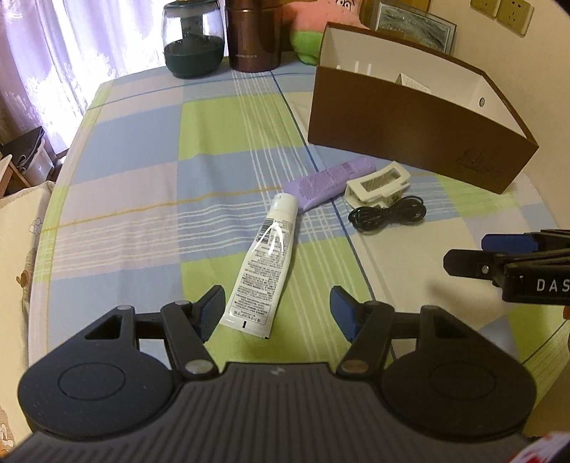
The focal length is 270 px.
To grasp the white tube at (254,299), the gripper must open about 0.042m.
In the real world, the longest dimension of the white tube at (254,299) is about 0.139m.
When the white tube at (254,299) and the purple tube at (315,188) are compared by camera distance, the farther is the purple tube.
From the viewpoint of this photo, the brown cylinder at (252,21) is 0.374m away.
